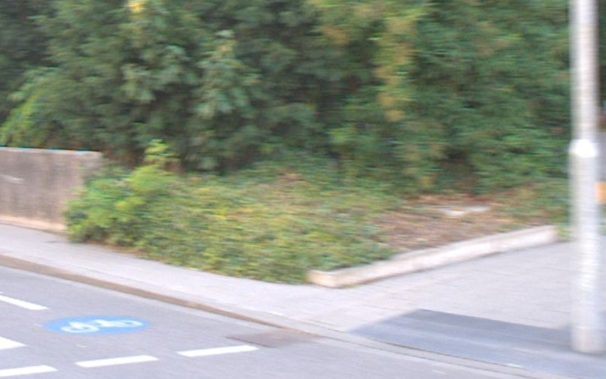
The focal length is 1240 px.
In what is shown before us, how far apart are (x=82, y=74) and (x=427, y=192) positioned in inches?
164

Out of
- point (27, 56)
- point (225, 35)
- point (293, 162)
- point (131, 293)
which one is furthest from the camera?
point (27, 56)

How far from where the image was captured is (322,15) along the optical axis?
12.5 m

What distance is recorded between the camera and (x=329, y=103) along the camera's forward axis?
13416 mm

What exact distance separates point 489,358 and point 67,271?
468cm

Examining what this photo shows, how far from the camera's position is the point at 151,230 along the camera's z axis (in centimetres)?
1159

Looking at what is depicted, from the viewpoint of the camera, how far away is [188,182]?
12765 mm

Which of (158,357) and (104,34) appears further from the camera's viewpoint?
(104,34)

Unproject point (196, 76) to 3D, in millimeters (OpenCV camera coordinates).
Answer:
(-1095, -1106, 12701)

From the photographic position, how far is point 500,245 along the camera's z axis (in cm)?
1132

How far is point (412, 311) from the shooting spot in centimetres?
922

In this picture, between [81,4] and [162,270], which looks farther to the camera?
[81,4]

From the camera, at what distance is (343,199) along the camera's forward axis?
11.9m

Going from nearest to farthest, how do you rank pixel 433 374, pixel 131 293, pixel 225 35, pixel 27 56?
pixel 433 374 < pixel 131 293 < pixel 225 35 < pixel 27 56

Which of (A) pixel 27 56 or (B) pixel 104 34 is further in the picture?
(A) pixel 27 56

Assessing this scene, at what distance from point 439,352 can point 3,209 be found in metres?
7.37

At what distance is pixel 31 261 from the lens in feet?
38.8

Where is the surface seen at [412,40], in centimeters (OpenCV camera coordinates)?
(107, -139, 1212)

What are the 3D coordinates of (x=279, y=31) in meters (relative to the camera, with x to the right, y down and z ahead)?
(-0.24, -1.57, 12.89)

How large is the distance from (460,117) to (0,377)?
707 centimetres

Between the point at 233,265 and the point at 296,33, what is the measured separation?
302 cm

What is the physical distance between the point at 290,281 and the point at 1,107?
8.00 m

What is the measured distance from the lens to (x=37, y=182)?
13.4 meters
